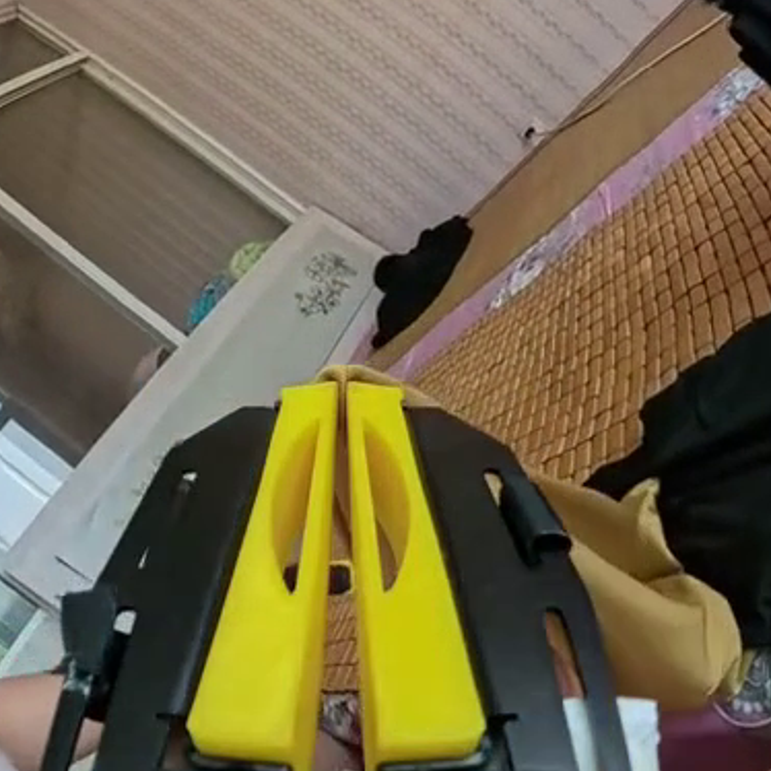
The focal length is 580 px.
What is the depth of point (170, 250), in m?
2.109
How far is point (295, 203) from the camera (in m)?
2.345
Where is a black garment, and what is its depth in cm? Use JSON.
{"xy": [411, 279], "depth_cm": 181.9}
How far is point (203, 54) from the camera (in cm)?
202.8
